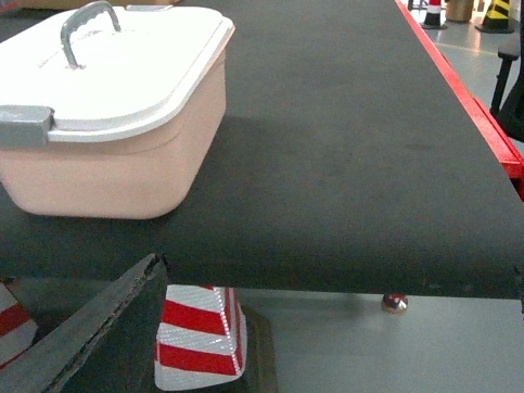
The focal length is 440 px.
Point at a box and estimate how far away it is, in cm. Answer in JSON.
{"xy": [94, 123], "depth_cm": 34.5}
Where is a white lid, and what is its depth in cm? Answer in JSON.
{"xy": [143, 71], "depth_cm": 41.9}
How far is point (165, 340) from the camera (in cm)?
97.3
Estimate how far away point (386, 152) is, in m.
0.60
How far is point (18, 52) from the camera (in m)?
0.46
